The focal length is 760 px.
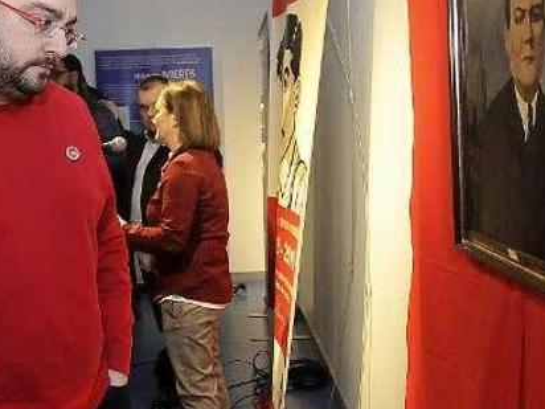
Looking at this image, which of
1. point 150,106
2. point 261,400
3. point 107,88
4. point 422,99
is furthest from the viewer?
point 107,88

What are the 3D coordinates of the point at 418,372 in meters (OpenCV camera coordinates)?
(0.39, 0.46, 2.21)

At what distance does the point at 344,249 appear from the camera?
145 inches

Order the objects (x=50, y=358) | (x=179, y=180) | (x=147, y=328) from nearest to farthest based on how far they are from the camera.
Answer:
(x=50, y=358) → (x=179, y=180) → (x=147, y=328)

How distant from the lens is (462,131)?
1770mm

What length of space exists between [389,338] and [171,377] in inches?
60.7

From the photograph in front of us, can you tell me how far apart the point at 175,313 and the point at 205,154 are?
2.01 ft

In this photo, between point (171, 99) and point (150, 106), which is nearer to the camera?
point (171, 99)

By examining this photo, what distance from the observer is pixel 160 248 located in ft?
9.12

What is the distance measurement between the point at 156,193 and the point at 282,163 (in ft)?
1.64

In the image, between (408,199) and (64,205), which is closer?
(64,205)

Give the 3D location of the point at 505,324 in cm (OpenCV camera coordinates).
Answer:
(46, 24, 164)

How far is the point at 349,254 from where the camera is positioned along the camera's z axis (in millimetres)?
3517

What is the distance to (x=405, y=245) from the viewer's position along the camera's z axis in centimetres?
242

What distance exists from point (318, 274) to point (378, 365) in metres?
1.85

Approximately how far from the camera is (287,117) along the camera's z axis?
2917 millimetres

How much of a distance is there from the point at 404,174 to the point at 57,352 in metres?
1.31

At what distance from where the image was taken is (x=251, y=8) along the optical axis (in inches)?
240

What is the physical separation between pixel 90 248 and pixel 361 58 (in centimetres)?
174

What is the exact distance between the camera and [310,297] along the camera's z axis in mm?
5068

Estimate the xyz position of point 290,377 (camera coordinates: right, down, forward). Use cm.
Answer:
(9, 93, 419)

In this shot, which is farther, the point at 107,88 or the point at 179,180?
the point at 107,88

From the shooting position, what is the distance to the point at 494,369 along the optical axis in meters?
1.70
